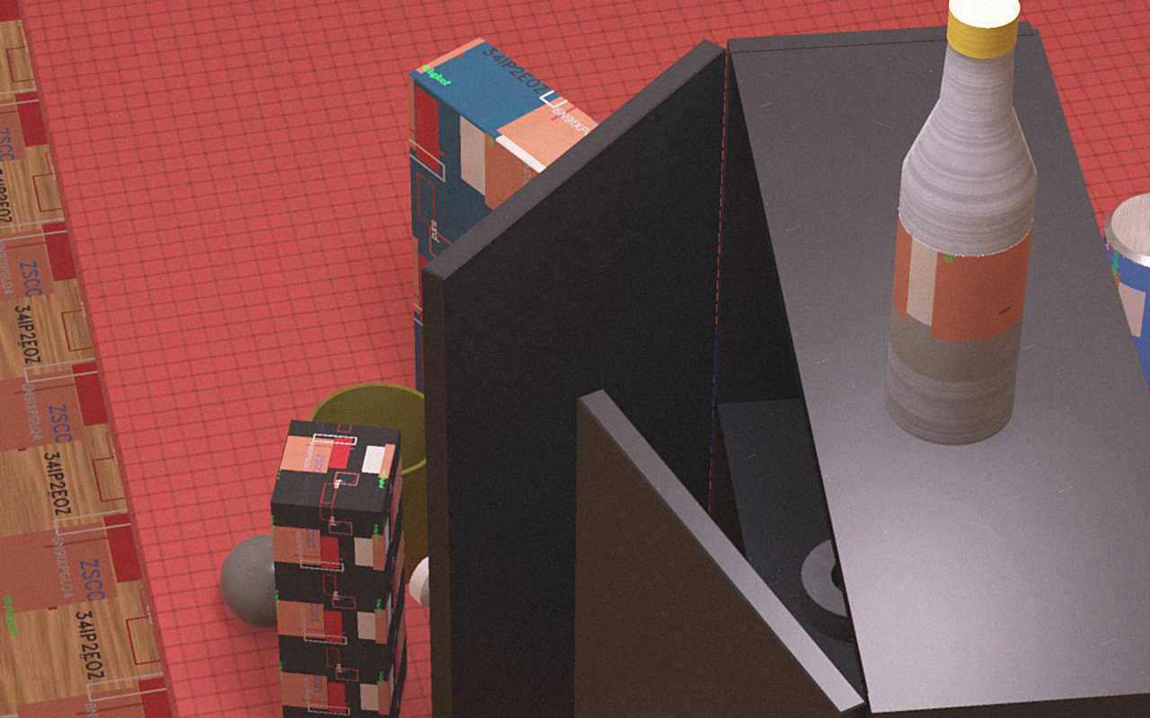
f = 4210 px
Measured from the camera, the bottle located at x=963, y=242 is 6.1 feet away.
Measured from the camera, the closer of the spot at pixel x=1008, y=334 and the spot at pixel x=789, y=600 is the spot at pixel x=1008, y=334.
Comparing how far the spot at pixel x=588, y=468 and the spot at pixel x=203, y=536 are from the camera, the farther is the spot at pixel x=203, y=536.
